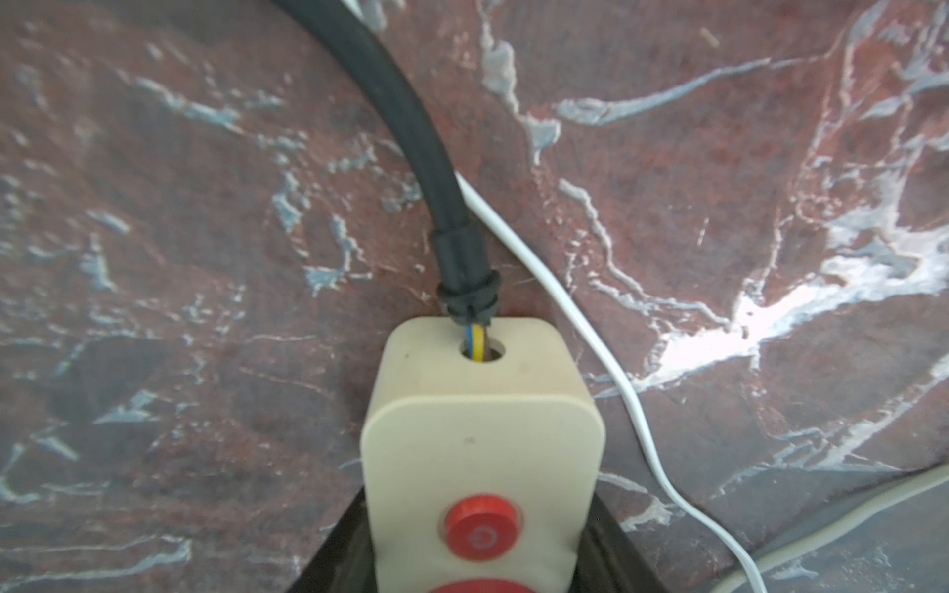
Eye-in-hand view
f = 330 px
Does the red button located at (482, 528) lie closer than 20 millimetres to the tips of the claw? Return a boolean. false
